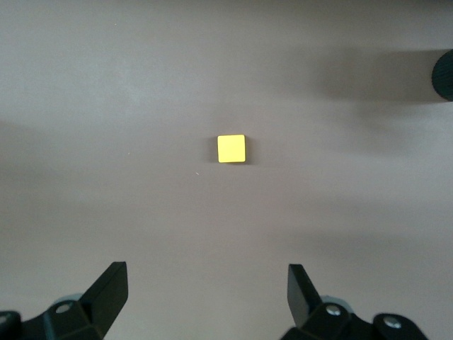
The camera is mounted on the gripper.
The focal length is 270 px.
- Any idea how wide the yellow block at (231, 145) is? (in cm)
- 5.0 centimetres
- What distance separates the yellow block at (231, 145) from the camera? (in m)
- 0.506 metres
